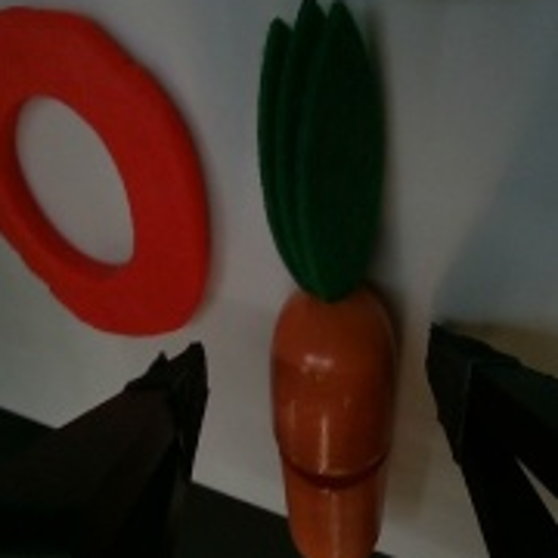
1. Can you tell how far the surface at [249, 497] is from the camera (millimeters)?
232 mm
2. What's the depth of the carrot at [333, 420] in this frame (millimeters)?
135 mm
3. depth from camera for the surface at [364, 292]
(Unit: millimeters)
140 mm
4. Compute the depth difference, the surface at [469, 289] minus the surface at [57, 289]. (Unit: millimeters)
-67 mm
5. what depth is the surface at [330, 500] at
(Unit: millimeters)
147 mm
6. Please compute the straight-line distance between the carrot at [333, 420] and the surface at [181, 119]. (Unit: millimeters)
84 mm
